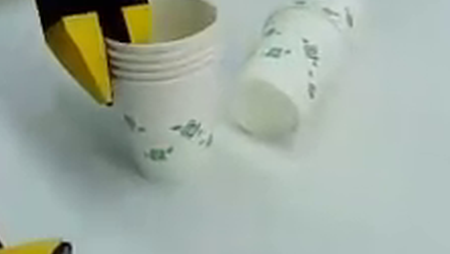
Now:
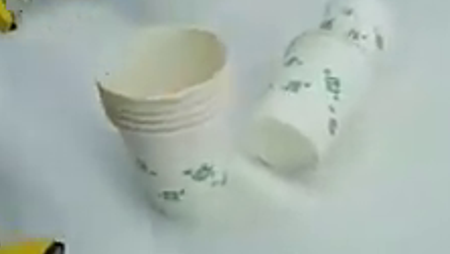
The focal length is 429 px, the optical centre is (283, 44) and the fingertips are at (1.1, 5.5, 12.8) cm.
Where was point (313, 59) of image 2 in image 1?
[291, 30]
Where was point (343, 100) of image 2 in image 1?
[321, 68]
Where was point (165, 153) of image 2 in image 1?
[155, 105]
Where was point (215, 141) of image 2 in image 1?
[204, 96]
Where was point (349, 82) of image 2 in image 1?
[325, 54]
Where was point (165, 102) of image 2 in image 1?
[158, 50]
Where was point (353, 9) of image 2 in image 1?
out of view
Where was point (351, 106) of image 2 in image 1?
[328, 75]
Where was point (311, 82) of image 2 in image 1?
[290, 49]
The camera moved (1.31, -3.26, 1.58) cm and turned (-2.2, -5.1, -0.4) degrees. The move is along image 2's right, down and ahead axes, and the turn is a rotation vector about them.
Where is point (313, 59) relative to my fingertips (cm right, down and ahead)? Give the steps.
Same point in image 1: (291, 30)
Lens distortion: small
Corrected for the turn = (291, 30) rotated by (2.2, 5.1, 0.4) degrees = (330, 14)
Disparity in y = 14 − 59 = -45 px
Pixels from centre = 14 − 44 = -30 px
Depth = (focal length × move down − pixels from centre × move ahead) ÷ disparity = (429 × (-3.26) − (-30) × 1.58) ÷ (-45) = (-1398.54 − (-47.4)) ÷ (-45) = -1351.14 ÷ (-45) = 30.0 cm
Right of the camera = (x − centre x) × depth ÷ focal length = (313 − 283) × 30.0 ÷ 429 = 2.1 cm
Down from the camera = (y − centre y) × depth ÷ focal length = (59 − 44) × 30.0 ÷ 429 = 1.0 cm
From the fingertips = (right, down, depth) − fingertips = (2.1, 1.0, 30.0) − (1.1, 5.5, 12.8) = (1.0, -4.5, 17.2) cm
Is that point where the fingertips would close? no
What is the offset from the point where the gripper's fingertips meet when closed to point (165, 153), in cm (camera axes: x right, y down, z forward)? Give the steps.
Same point in image 1: (155, 105)
Lens distortion: small
Corrected for the turn = (155, 105) rotated by (2.2, 5.1, 0.4) degrees = (196, 86)
Disparity in y = 86 − 153 = -67 px
Pixels from centre = 86 − 44 = 42 px
Depth = (focal length × move down − pixels from centre × move ahead) ÷ disparity = (429 × (-3.26) − 42 × 1.58) ÷ (-67) = (-1398.54 − 66.36) ÷ (-67) = -1464.9 ÷ (-67) = 21.9 cm
Right of the camera ≈ -6.3 cm
Down from the camera ≈ 5.8 cm
From the fingertips = (right, down, depth) − fingertips = (-6.3, 5.8, 21.9) − (1.1, 5.5, 12.8) = (-7.4, 0.3, 9.1) cm
Is that point where the fingertips would close? no
